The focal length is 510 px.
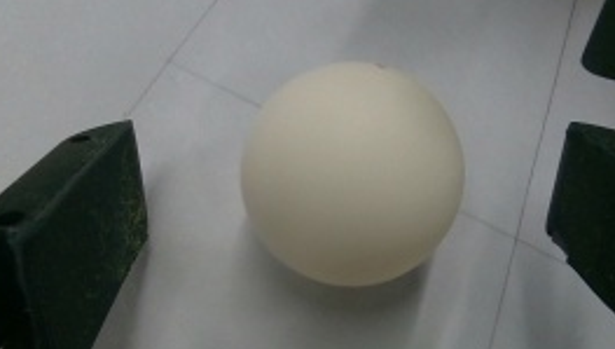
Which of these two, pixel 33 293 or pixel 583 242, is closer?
pixel 33 293

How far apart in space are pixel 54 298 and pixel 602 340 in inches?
4.45

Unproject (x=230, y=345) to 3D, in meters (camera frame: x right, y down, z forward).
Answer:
(-0.015, 0.033, 0.096)

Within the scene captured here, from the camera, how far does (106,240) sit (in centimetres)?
8.0

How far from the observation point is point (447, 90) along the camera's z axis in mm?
137

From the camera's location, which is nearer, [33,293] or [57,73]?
[33,293]

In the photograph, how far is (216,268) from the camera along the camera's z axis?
10.2cm

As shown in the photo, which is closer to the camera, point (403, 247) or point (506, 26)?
point (403, 247)

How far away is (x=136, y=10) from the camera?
0.413 feet

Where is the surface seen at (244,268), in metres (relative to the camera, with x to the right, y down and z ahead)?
(-0.013, 0.019, 0.103)

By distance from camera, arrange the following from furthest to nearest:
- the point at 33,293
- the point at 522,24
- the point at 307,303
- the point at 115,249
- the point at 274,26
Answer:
the point at 522,24 → the point at 274,26 → the point at 307,303 → the point at 115,249 → the point at 33,293

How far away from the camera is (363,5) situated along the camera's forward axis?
14.4cm

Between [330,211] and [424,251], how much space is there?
0.063 ft

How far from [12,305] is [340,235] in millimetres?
45

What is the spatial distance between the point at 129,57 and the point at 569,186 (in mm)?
98

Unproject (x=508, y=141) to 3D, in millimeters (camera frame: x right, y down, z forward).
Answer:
(53, -9, 133)

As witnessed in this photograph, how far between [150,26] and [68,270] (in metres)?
0.074

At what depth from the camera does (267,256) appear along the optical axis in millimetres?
105

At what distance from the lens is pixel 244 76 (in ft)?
0.408

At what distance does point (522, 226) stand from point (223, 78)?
81mm

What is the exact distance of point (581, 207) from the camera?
90 millimetres

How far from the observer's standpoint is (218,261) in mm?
102

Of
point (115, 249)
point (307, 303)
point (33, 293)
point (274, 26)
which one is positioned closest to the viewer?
point (33, 293)
